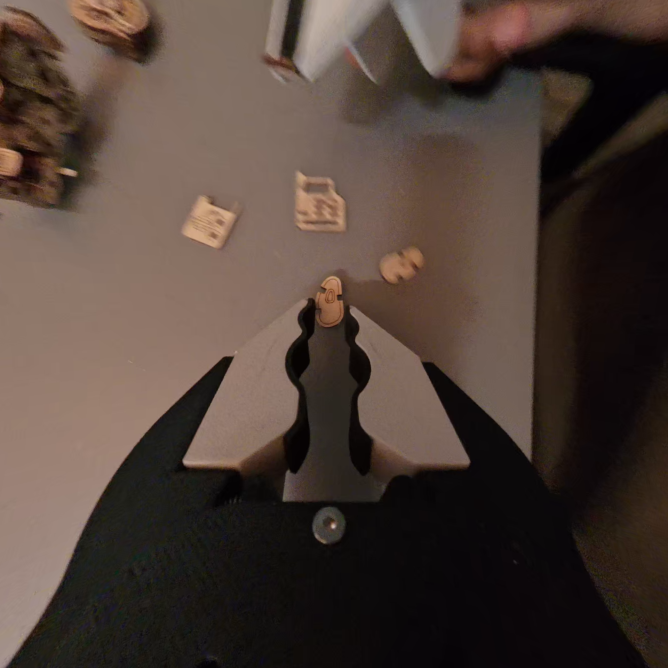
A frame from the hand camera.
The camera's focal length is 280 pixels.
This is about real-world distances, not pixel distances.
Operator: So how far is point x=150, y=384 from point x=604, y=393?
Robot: approximately 0.248 metres
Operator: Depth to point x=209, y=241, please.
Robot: approximately 0.162 metres
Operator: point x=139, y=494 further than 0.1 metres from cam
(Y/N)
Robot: N
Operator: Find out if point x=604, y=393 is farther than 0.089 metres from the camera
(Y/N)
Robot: Y
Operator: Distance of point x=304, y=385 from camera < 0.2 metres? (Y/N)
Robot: Y
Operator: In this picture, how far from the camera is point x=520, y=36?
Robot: approximately 0.127 metres
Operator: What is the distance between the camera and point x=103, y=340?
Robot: approximately 0.150 metres
